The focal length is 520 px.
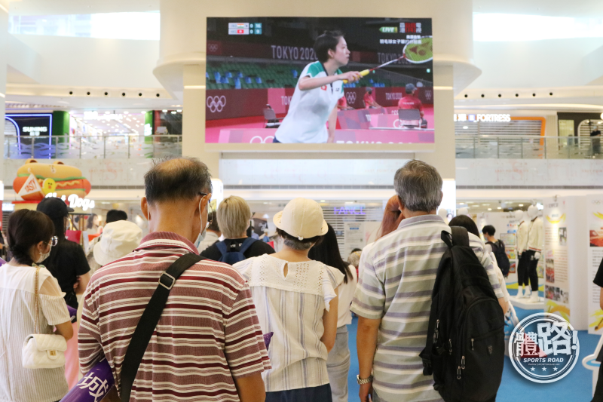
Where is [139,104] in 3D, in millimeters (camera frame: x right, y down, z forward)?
(-4936, -2946, 15750)

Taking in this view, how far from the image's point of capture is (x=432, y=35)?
29.9 feet

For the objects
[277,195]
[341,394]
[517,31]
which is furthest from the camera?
[517,31]

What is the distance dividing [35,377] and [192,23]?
26.7ft

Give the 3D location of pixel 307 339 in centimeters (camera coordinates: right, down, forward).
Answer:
(2, 60, 224)

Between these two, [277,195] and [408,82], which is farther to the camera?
[277,195]

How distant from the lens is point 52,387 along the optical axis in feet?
7.79

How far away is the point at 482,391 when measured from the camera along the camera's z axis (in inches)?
73.2

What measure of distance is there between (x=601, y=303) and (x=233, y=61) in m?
7.29

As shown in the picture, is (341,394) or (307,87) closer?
(341,394)

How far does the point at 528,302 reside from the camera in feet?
34.2

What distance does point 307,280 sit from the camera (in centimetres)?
226

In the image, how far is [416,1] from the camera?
9367mm

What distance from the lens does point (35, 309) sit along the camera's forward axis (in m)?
2.31

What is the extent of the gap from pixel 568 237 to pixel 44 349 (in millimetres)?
8178

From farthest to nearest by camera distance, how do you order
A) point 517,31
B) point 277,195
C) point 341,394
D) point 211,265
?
point 517,31 → point 277,195 → point 341,394 → point 211,265

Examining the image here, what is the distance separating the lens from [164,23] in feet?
31.2

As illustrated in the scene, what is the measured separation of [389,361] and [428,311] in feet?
0.85

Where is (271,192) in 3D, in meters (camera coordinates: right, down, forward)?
(-0.69, -0.19, 11.92)

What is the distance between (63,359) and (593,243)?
25.4 ft

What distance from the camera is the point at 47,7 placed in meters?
10.7

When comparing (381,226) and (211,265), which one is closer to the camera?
(211,265)

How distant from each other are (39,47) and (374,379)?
1461cm
